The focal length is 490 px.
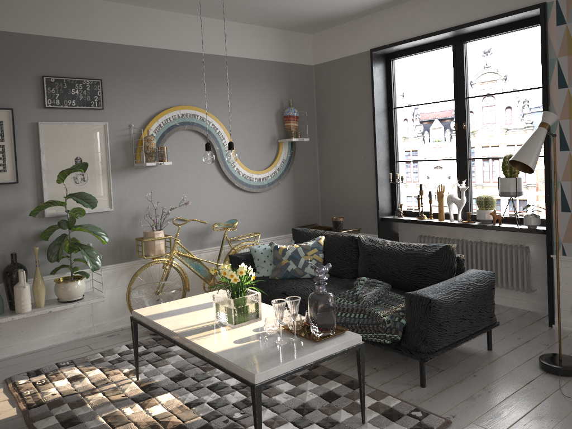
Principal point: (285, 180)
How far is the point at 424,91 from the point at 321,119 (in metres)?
37.2

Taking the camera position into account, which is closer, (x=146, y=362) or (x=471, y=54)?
(x=146, y=362)

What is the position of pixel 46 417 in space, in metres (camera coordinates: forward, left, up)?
(2.92, 1.41, -1.40)

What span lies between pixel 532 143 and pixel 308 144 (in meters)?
3.20

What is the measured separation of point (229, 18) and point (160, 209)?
214 cm

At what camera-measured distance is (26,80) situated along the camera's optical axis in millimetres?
4088

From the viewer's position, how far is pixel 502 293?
4689 mm

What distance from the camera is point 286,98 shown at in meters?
5.84

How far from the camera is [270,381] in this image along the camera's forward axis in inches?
89.6

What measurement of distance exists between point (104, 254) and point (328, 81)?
3183mm

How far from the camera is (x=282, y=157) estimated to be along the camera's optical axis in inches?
226

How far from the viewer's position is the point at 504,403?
2867 millimetres

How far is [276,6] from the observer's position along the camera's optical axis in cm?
490

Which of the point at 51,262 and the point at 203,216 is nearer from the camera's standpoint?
the point at 51,262

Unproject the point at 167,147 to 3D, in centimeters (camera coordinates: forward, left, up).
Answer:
(488, 117, 33)

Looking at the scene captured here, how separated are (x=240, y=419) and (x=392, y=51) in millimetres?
4000

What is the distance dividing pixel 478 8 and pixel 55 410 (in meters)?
4.50

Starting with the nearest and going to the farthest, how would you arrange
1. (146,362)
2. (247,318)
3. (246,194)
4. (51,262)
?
1. (247,318)
2. (146,362)
3. (51,262)
4. (246,194)

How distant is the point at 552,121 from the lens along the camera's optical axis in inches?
125

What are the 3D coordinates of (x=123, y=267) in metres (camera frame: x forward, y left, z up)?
(4.60, 1.51, -0.81)

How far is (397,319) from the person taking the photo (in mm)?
3222

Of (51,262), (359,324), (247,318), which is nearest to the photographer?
(247,318)

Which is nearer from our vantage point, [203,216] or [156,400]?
[156,400]
